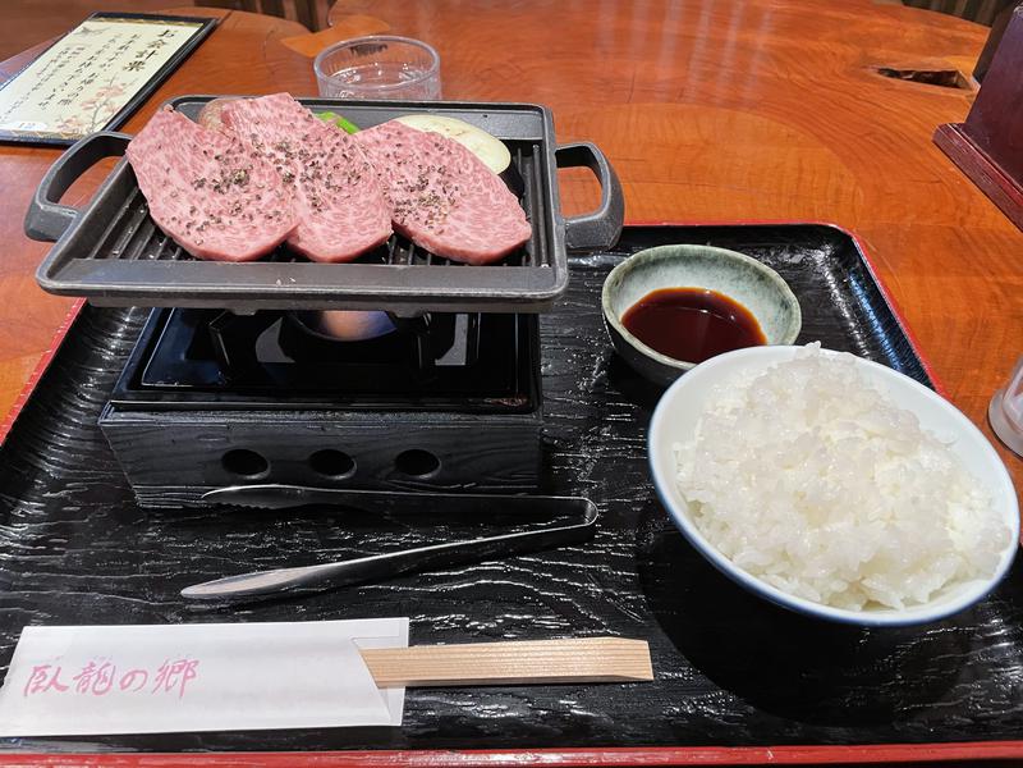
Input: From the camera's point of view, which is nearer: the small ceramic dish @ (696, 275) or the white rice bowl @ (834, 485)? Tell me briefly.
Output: Pretty sure it's the white rice bowl.
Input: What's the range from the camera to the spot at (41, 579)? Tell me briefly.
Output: About 342 mm.
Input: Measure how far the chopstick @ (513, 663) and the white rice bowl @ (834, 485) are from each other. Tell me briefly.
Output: Roughly 125 mm in a straight line.
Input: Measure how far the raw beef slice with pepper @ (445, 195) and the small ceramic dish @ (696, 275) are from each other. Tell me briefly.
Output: 153 mm
